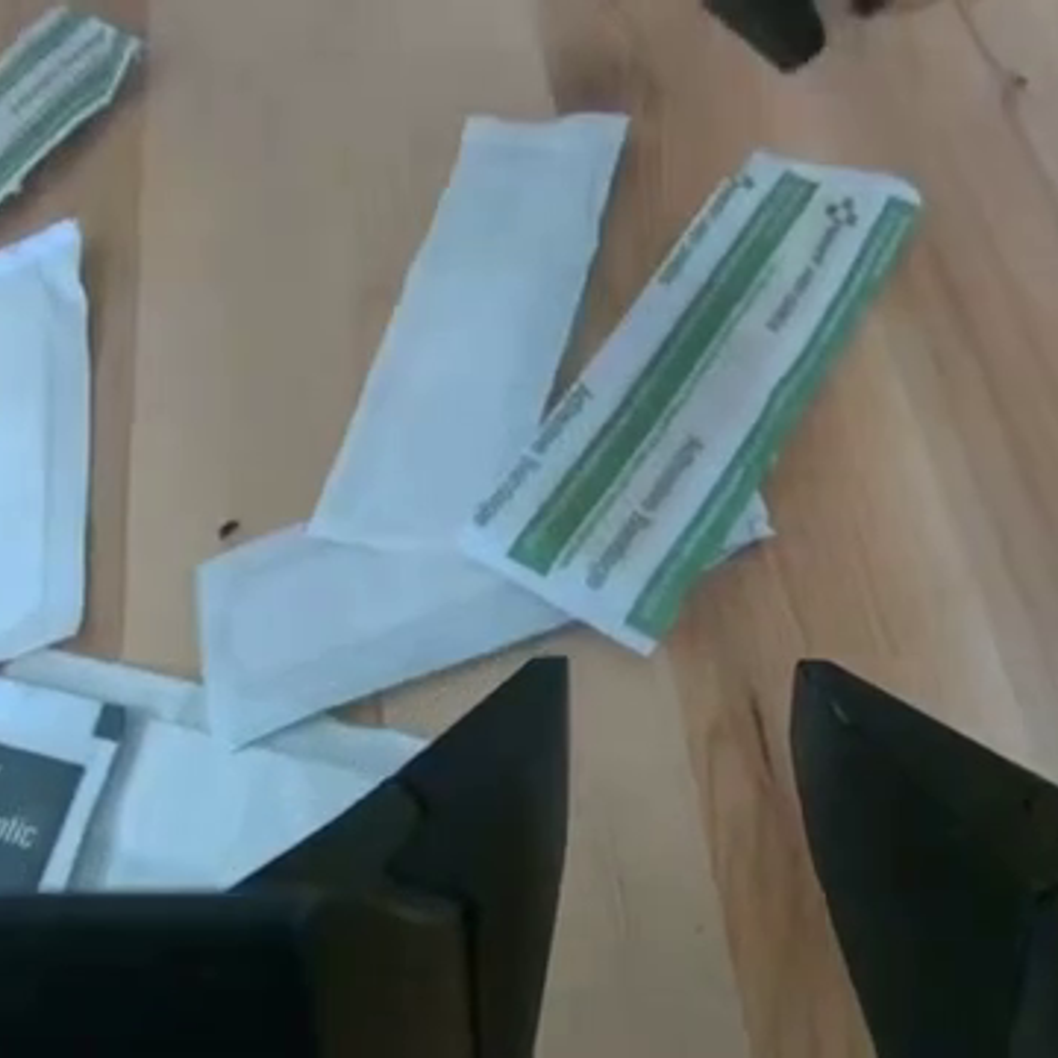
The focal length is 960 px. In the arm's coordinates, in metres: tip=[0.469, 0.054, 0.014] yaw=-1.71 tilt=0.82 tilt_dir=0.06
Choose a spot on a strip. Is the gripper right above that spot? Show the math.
Strip: pixel (45, 89)
Spot straight below the gripper: (714, 731)
Error right in the picture ~ -0.139 m
Error up in the picture ~ 0.144 m
Picture right, in the arm's axes = (cos(yaw), sin(yaw)) = (cos(-1.71), sin(-1.71)) = (-0.139, -0.990)
Picture up, in the arm's axes = (-sin(yaw), cos(yaw)) = (0.990, -0.139)
Move = error right * picture right + error up * picture up = -0.139 * (-0.139, -0.990) + 0.144 * (0.990, -0.139) = (0.162, 0.118) m
Target = tip + move = (0.469, 0.054) + (0.162, 0.118) = (0.631, 0.172) m
Length of the move = sqrt(0.162**2 + 0.118**2) = 0.200 m
Lined up (within 0.02 m)? 0.200 >= 0.02, so no
